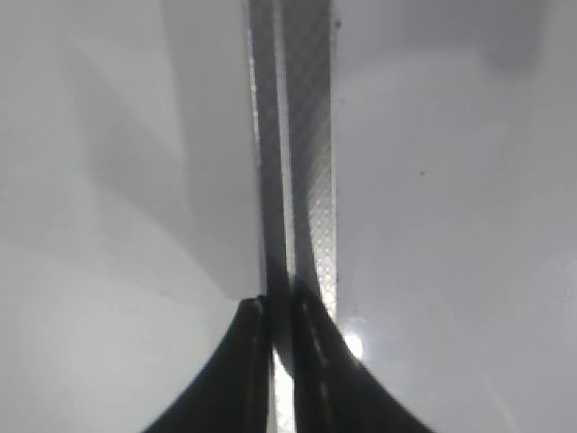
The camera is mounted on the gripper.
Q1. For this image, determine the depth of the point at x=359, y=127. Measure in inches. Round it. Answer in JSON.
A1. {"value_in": 4}

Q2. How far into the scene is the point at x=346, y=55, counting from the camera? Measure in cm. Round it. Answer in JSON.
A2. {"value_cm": 10}

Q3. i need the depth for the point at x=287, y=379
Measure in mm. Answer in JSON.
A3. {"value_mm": 130}

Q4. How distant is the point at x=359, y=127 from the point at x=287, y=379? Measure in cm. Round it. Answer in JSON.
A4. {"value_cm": 7}

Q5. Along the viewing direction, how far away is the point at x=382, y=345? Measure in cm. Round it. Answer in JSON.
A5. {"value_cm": 14}

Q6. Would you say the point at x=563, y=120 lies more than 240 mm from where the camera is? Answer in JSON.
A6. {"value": false}

